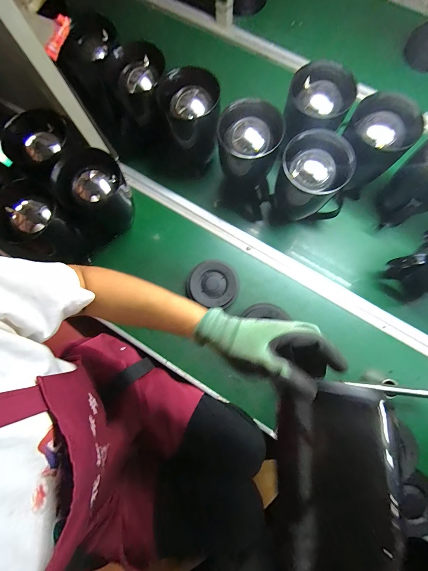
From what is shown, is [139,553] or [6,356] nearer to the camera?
[6,356]

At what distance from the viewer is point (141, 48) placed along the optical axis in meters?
0.538

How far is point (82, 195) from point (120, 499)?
0.585 metres

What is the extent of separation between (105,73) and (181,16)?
392mm

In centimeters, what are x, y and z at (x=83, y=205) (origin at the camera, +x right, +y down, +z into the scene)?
(-27.0, -16.6, 51.9)

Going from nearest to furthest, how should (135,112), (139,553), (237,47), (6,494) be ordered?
(6,494)
(139,553)
(135,112)
(237,47)

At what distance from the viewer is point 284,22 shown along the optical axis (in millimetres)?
760

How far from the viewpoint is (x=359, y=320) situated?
59.4cm

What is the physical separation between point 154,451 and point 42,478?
30.2cm

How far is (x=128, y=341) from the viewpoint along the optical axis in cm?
59.9

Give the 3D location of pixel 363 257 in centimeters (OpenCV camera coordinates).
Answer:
(41.4, -7.9, 69.7)

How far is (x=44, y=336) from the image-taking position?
0.967ft

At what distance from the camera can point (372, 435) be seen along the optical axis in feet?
0.829

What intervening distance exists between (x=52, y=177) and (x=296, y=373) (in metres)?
0.516

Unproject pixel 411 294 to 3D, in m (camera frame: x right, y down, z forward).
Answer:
(0.464, 0.022, 0.589)

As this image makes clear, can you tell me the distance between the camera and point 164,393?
0.548m

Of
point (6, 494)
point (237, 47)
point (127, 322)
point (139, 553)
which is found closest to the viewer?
point (6, 494)

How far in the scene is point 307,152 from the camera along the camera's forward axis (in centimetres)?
49.5

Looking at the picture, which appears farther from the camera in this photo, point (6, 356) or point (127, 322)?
point (127, 322)

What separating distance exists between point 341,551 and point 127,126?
85.0cm

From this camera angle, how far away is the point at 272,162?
1.762ft

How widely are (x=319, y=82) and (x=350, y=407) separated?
60.6 centimetres

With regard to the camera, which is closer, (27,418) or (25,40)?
(27,418)
